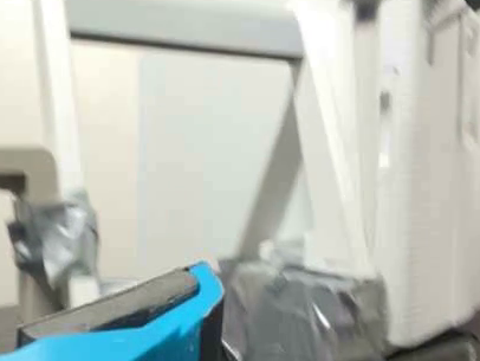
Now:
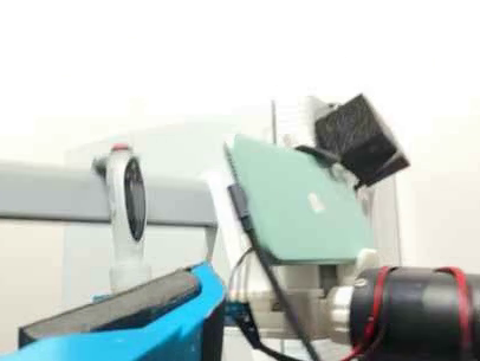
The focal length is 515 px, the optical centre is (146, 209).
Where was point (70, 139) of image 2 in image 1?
hidden
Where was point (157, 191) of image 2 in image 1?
[241, 20]
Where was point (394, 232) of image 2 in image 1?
out of view
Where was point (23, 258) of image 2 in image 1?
[95, 132]
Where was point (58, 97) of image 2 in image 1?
out of view
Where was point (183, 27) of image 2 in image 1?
out of view
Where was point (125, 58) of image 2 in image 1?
out of view
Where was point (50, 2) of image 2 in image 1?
out of view
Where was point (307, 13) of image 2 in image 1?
out of view
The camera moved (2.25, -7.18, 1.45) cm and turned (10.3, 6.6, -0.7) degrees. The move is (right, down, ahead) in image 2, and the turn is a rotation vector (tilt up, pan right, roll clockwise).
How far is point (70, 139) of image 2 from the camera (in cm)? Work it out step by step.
Same point in image 1: hidden, so can't triangulate
Estimated depth: about 116.4 cm
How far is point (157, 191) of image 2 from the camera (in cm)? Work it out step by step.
Same point in image 1: (241, 20)
Lens distortion: small
Without the rotation = (241, 20) rotated by (-10.3, -6.6, 0.7) degrees = (179, 122)
Disparity in y = 122 - 191 = -69 px
Pixels from centre = 122 - 209 = -87 px
Depth = (focal length * move down - pixels from centre * move ahead) / disparity = (515 * (-7.18) - (-87) * 1.45) / (-69) = (-3697.7 - (-126.15)) / (-69) = -3571.55 / (-69) = 51.8 cm
